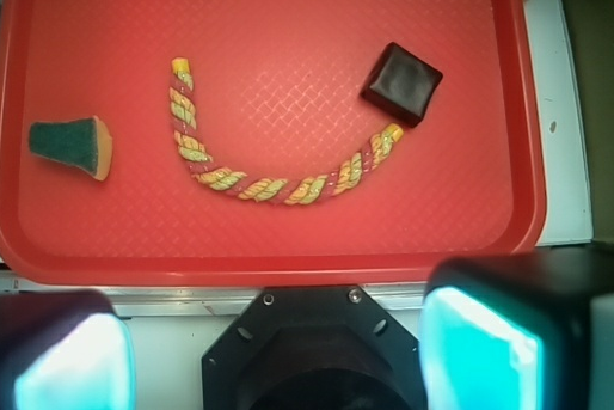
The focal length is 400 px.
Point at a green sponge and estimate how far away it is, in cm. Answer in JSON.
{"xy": [72, 147], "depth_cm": 26.8}
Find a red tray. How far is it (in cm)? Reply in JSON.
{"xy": [263, 222], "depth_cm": 28.4}
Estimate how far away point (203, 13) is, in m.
0.299
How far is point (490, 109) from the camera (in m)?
0.294
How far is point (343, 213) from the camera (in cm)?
28.5
